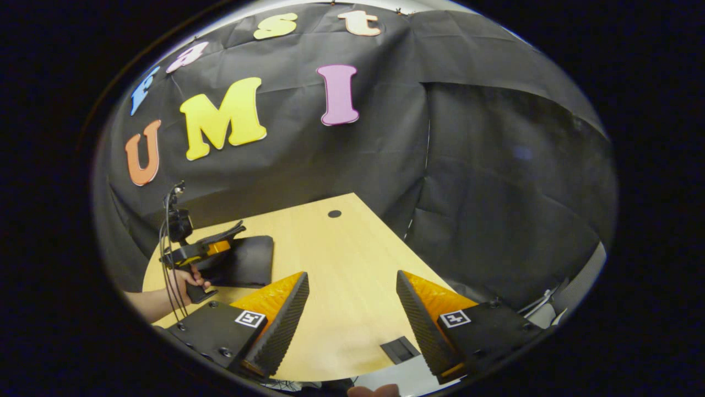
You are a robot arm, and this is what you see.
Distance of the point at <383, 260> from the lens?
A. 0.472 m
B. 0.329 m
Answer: A
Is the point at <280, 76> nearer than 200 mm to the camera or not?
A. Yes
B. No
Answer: B
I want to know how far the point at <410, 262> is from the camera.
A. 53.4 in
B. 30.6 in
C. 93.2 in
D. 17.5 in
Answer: D
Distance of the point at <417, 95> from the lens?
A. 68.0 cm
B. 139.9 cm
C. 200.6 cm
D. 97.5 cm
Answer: A
